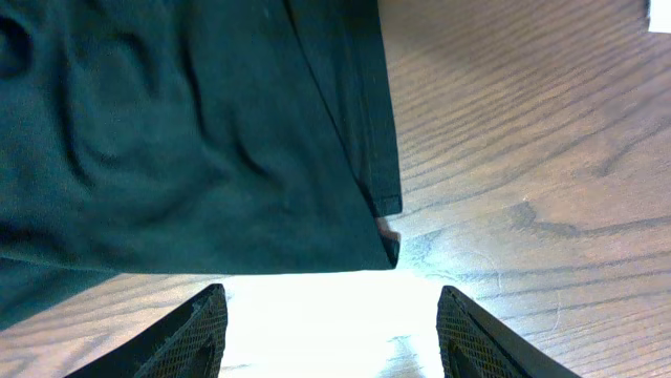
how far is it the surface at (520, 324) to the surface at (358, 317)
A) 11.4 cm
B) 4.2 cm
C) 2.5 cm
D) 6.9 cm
A
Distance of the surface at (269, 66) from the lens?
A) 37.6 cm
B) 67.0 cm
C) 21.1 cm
C
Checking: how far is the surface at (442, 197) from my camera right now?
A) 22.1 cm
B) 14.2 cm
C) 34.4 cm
A
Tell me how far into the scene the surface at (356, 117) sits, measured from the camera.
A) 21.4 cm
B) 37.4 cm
A
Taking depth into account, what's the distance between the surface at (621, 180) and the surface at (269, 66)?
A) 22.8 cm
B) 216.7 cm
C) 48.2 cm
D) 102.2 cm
A
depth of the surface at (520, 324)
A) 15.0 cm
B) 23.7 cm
B
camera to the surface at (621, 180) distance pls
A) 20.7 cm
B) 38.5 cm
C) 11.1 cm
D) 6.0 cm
A
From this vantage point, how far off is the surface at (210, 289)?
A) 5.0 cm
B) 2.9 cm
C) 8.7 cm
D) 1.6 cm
C
